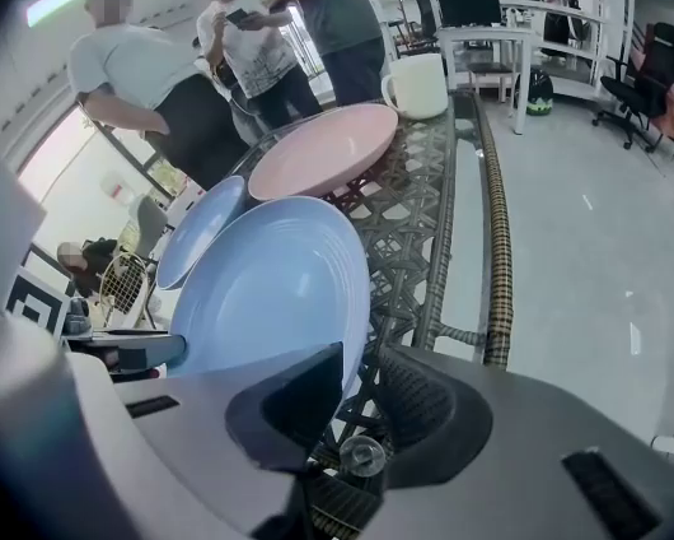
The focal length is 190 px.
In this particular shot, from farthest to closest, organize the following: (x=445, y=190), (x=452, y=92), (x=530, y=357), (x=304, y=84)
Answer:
(x=304, y=84)
(x=530, y=357)
(x=452, y=92)
(x=445, y=190)

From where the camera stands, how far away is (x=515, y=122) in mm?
764

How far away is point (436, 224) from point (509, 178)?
1.107m

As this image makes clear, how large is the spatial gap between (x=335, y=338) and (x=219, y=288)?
0.162 meters

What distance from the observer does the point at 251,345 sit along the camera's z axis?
0.583ft

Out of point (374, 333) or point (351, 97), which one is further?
point (351, 97)

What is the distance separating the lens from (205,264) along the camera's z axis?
217 millimetres

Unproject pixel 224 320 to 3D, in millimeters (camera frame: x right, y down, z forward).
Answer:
(-127, 57, 204)

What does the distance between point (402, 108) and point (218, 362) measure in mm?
416

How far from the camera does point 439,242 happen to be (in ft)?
0.493

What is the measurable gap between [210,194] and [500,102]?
2291mm

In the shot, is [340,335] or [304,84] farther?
[304,84]

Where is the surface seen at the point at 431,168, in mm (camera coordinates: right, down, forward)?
(113, -123, 196)

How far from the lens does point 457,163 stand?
185 mm

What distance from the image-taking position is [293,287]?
0.178 meters

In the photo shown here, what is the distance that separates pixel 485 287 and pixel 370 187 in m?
0.171

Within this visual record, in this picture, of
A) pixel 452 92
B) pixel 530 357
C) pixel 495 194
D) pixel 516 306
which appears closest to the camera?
pixel 495 194

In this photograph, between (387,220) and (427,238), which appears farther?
(387,220)

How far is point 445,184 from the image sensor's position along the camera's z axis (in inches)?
6.98

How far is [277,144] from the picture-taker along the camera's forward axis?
326 mm

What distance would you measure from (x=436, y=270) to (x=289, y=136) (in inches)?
14.47

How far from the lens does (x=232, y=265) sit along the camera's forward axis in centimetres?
22.3

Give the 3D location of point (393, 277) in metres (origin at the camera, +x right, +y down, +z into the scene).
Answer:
(0.048, 0.006, 0.158)
